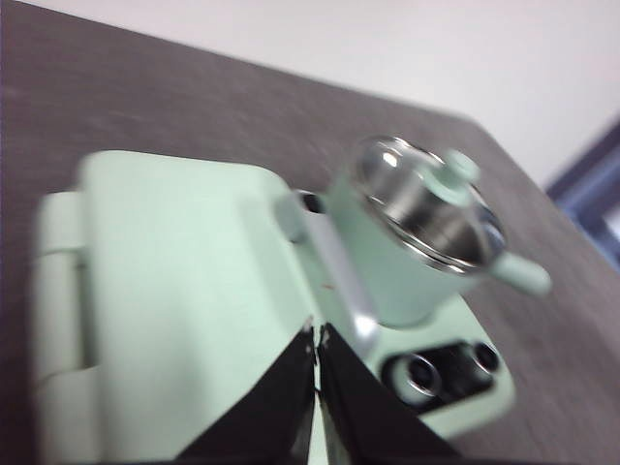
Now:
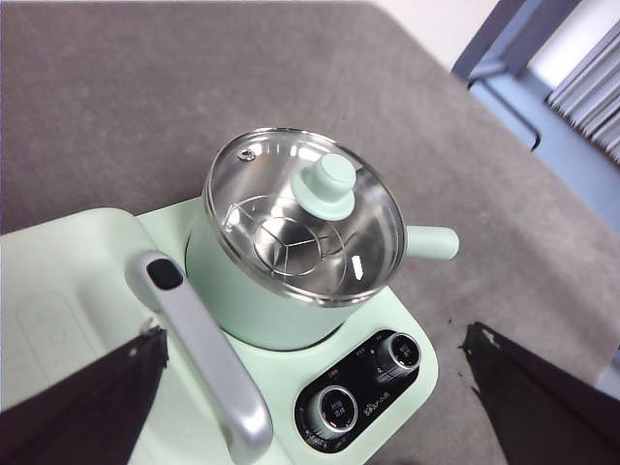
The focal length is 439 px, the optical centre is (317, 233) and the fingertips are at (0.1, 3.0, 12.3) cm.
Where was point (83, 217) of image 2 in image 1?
[246, 166]
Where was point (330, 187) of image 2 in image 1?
[456, 174]
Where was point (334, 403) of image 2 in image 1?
[420, 369]
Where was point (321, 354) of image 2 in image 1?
[408, 338]
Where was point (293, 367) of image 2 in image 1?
[384, 338]
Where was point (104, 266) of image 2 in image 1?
[256, 200]
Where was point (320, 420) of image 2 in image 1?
[404, 379]
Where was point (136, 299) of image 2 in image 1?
[275, 230]
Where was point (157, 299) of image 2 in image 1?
[303, 219]
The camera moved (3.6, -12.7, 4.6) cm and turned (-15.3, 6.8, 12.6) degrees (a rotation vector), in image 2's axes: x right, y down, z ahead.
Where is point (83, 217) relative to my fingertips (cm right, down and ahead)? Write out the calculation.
In image 1: (246, 166)
Lens distortion: small
Without the rotation = (246, 166) rotated by (15.3, -6.8, -12.6) degrees = (155, 60)
Parallax in y = 60 − 217 = -157 px
Pixels from centre = 60 − 233 = -173 px
Depth = (focal length × move down − pixels from centre × move ahead) / parallax = (439 × (-12.7) − (-173) × 4.6) / (-157) = (-5575.3 − (-795.8)) / (-157) = -4779.5 / (-157) = 30.4 cm
Right of the camera ≈ -16.0 cm
Down from the camera ≈ -1.1 cm
Offset = (right, down, depth) − fingertips = (-16.0, -1.1, 30.4) − (0.1, 3.0, 12.3) = (-16.1, -4.1, 18.1) cm
Between the fingers? no
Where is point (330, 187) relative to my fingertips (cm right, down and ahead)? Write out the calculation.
In image 1: (456, 174)
Lens distortion: small
Without the rotation = (456, 174) rotated by (15.3, -6.8, -12.6) degrees = (379, 26)
Parallax in y = 26 − 187 = -161 px
Pixels from centre = 26 − 233 = -207 px
Depth = (focal length × move down − pixels from centre × move ahead) / parallax = (439 × (-12.7) − (-207) × 4.6) / (-161) = (-5575.3 − (-952.2)) / (-161) = -4623.1 / (-161) = 28.7 cm
Right of the camera = (x − centre x) × depth / focal length = (330 − 317) × 28.7 / 439 = 0.8 cm
Down from the camera = (y − centre y) × depth / focal length = (187 − 233) × 28.7 / 439 = -3.0 cm
Offset = (right, down, depth) − fingertips = (0.8, -3.0, 28.7) − (0.1, 3.0, 12.3) = (0.7, -6.0, 16.4) cm
Between the fingers? no
